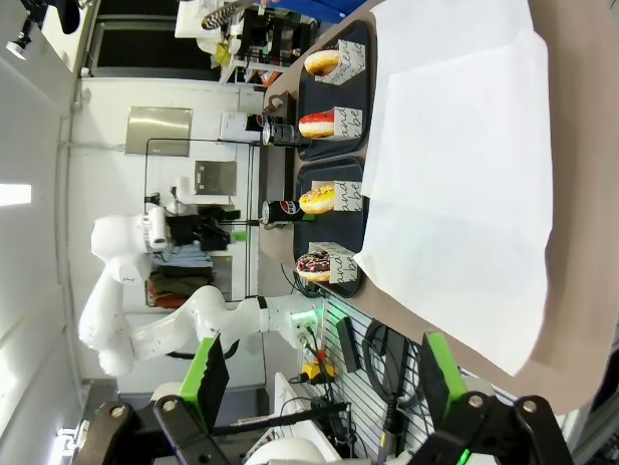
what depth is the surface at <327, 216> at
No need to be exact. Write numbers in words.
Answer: Seventy-seven centimetres.
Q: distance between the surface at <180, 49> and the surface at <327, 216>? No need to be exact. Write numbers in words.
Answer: Four hundred fifty-four centimetres.
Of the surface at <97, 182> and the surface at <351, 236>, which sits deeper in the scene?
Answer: The surface at <97, 182>.
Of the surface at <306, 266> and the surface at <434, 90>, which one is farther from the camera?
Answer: The surface at <306, 266>.
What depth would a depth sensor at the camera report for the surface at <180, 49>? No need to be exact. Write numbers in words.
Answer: Four hundred twenty centimetres.
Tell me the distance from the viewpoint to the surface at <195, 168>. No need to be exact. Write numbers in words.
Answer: Four hundred forty centimetres.
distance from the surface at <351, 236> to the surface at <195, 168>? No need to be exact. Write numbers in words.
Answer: Four hundred eleven centimetres.
